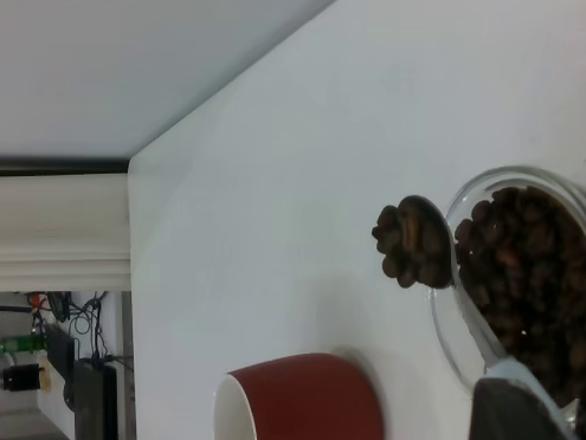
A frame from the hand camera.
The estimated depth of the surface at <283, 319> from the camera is 57.6 cm.
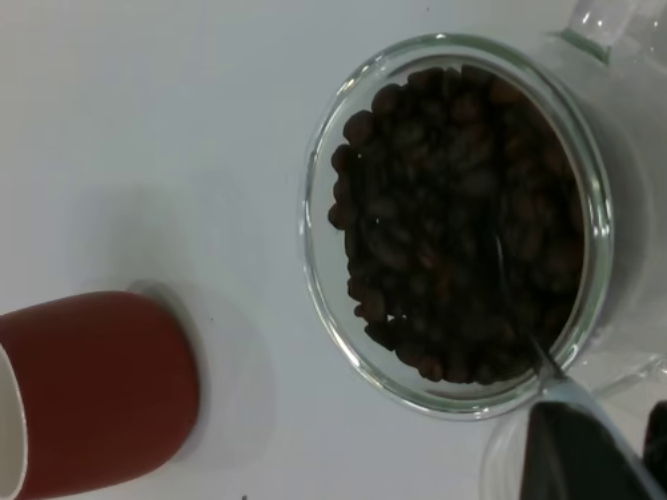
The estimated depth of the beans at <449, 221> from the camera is 19.2 cm.
